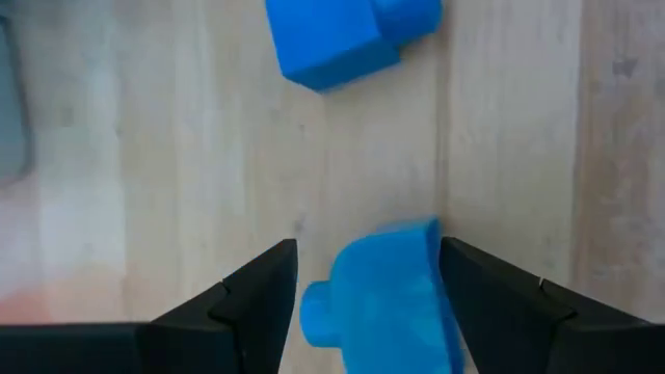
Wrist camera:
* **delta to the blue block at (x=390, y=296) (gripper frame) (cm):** 1 right, then 1 down, then 1 back
